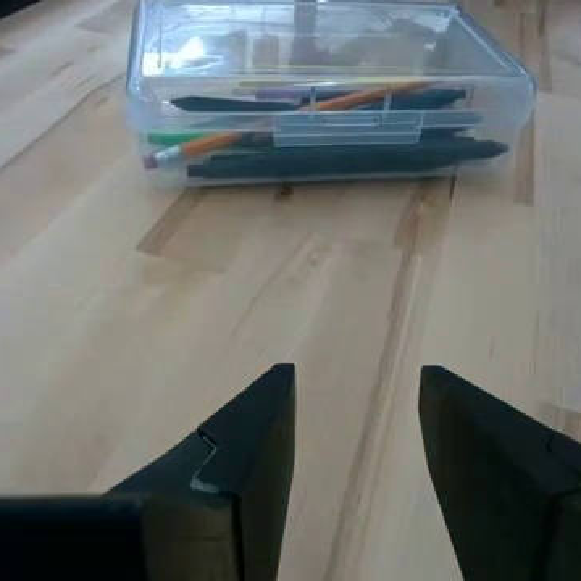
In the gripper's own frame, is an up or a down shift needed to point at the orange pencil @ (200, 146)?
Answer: Go up.
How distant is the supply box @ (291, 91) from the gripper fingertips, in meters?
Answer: 0.177 m in a straight line.
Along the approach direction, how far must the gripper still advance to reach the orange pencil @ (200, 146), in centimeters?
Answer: About 16.3 cm, forward only.
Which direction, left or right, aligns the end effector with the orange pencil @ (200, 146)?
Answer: Looks like left.
